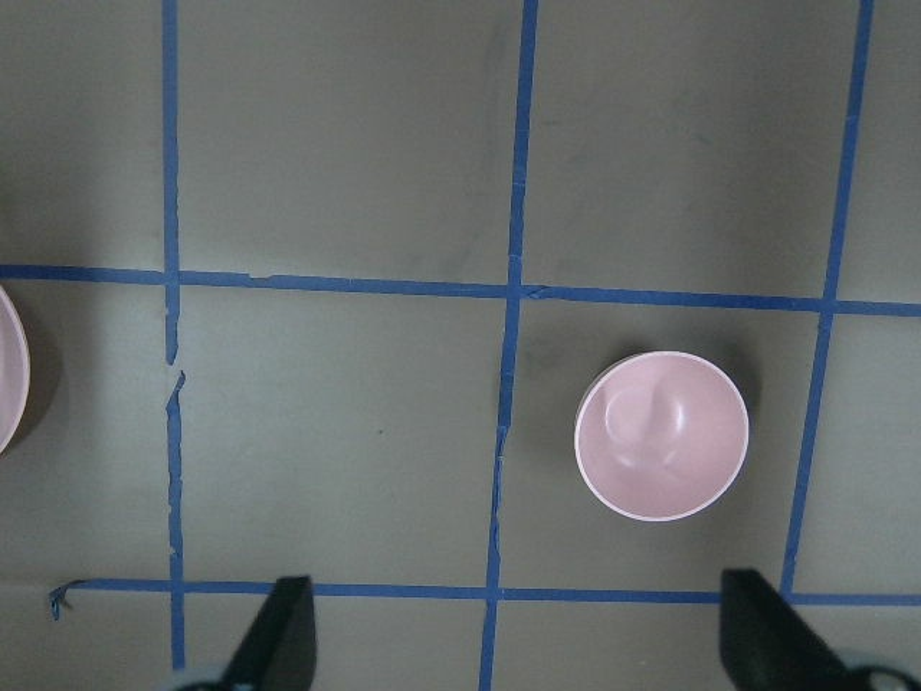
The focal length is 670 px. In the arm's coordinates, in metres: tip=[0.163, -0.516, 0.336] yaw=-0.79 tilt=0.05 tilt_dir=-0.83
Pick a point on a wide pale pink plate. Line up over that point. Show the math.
Wide pale pink plate: at (15, 353)
Where the gripper would land: (461, 379)
Error right in the picture ≈ -0.303 m
Error up in the picture ≈ 0.030 m
Picture right, in the arm's axes = (cos(yaw), sin(yaw)) = (cos(-0.79), sin(-0.79)) = (0.704, -0.710)
Picture up, in the arm's axes = (-sin(yaw), cos(yaw)) = (0.710, 0.704)
Move = error right × picture right + error up × picture up = -0.303 × (0.704, -0.710) + 0.030 × (0.710, 0.704) = (-0.192, 0.236) m
Goal = tip + move = (0.163, -0.516) + (-0.192, 0.236) = (-0.029, -0.280) m
Distance to move = √((-0.192)² + 0.236²) = 0.304 m
Lined up to begin with (within 0.02 m)? 0.304 ≥ 0.02, so no
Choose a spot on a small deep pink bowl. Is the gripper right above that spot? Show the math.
Small deep pink bowl: at (664, 416)
Where the gripper would land: (461, 379)
Error right in the picture ≈ 0.149 m
Error up in the picture ≈ -0.033 m
Picture right, in the arm's axes = (cos(yaw), sin(yaw)) = (cos(-0.79), sin(-0.79)) = (0.704, -0.710)
Picture up, in the arm's axes = (-sin(yaw), cos(yaw)) = (0.710, 0.704)
Move = error right × picture right + error up × picture up = 0.149 × (0.704, -0.710) + (-0.033) × (0.710, 0.704) = (0.081, -0.129) m
Goal = tip + move = (0.163, -0.516) + (0.081, -0.129) = (0.244, -0.645) m
Distance to move = √(0.081² + (-0.129)²) = 0.152 m
Lined up (within 0.02 m)? 0.152 ≥ 0.02, so no
